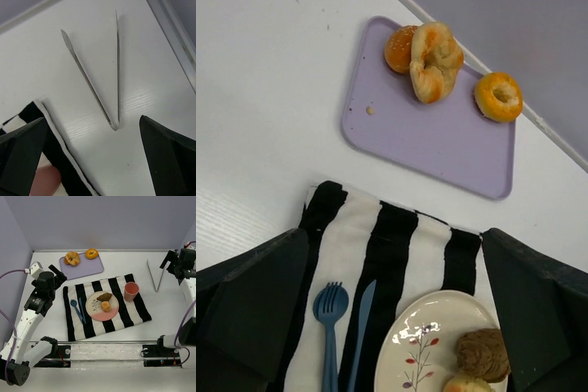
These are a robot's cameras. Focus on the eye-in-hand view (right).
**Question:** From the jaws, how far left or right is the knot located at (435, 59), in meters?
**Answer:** right: 0.047 m

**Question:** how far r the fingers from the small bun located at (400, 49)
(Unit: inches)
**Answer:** 14.8 in

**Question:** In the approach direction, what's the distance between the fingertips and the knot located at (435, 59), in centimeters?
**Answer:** 35.8 cm

